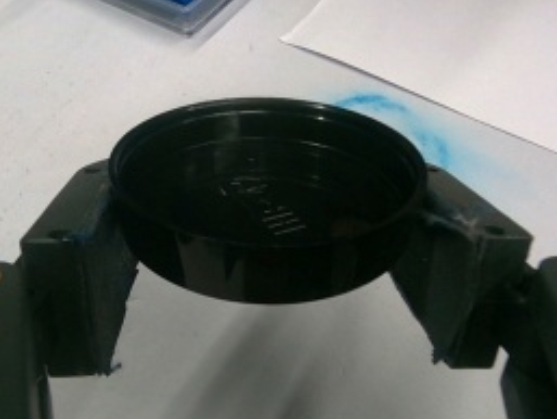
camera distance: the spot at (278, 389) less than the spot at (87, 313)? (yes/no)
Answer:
No.
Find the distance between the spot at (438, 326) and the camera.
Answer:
Maybe 3.5 inches.
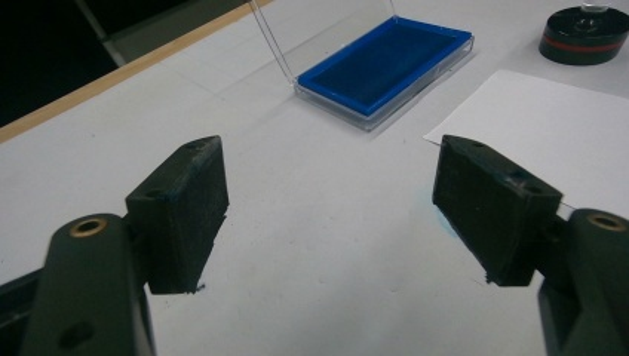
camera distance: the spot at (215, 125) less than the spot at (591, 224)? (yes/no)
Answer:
No.
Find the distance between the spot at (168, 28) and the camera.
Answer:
Maybe 62.1 inches.
